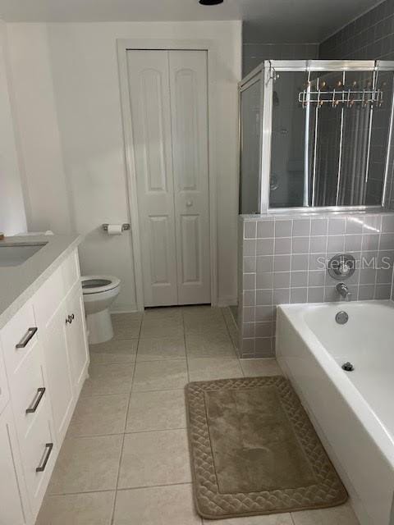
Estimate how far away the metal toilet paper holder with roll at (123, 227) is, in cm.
324.0
